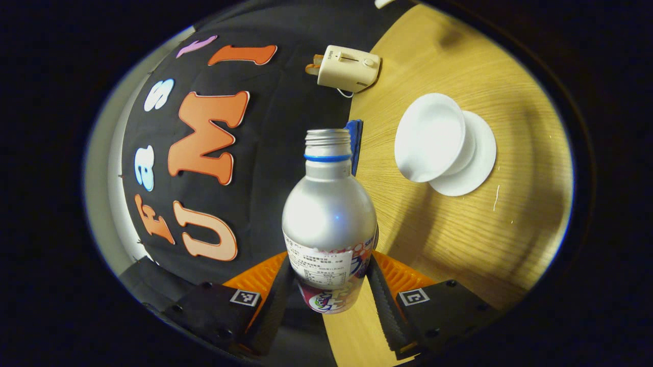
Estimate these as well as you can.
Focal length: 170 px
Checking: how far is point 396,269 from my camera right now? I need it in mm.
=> Around 96 mm
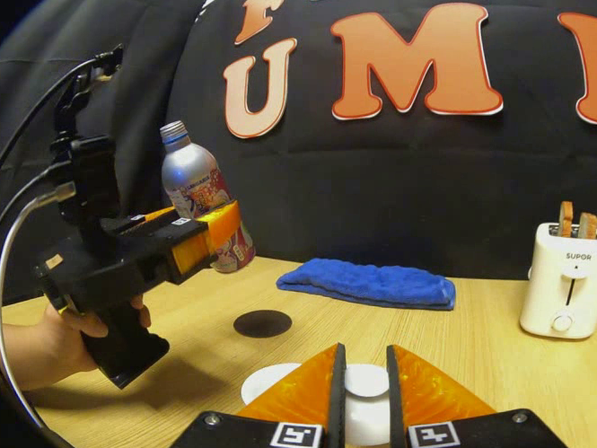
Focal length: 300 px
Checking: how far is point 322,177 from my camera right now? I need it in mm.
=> Around 663 mm
